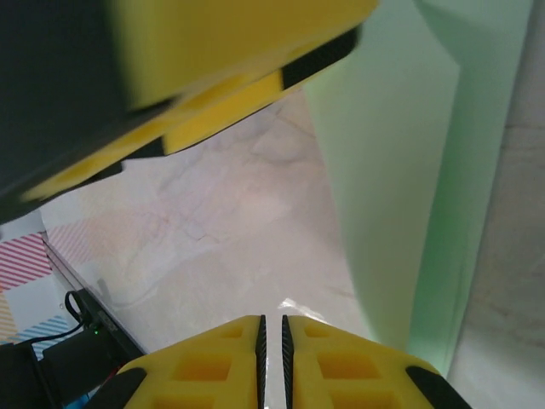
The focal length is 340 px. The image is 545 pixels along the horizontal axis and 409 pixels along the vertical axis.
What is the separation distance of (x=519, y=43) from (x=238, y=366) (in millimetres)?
85

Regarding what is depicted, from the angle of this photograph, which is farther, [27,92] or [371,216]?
[371,216]

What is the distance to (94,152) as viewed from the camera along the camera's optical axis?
3.7cm

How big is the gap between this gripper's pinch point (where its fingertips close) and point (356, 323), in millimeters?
40

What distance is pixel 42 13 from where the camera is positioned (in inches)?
1.28

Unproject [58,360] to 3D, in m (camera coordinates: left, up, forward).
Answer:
(0.210, -0.155, 0.332)

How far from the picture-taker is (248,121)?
0.130 meters

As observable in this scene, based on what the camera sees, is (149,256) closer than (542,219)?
No

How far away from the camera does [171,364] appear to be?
65 millimetres

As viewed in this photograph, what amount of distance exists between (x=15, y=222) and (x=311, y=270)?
607 mm

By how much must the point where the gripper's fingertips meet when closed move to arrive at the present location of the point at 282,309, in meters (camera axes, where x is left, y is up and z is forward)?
(-0.005, -0.011, 0.054)

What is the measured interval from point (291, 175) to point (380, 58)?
0.159 feet

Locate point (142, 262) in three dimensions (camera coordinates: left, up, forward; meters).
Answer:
(0.096, -0.043, 0.254)

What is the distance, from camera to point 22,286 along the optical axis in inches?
22.67

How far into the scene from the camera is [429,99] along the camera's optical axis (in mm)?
82

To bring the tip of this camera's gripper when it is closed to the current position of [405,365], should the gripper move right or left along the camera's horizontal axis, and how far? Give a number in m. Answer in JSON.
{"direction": "right", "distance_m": 0.024}

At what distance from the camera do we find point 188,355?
0.226 ft

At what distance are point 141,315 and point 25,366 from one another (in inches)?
5.49

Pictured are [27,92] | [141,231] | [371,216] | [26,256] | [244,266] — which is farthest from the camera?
[26,256]

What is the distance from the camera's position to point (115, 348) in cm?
35.6

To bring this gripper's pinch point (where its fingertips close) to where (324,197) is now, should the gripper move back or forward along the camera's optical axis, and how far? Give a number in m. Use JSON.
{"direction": "forward", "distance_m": 0.020}

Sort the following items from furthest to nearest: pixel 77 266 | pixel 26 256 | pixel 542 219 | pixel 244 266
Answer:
pixel 26 256, pixel 77 266, pixel 244 266, pixel 542 219

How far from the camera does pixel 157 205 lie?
0.208 meters

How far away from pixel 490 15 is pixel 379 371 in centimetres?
7.5

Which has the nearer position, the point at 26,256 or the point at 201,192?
the point at 201,192

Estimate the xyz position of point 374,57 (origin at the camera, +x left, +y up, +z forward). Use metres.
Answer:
(-0.028, 0.039, 0.088)
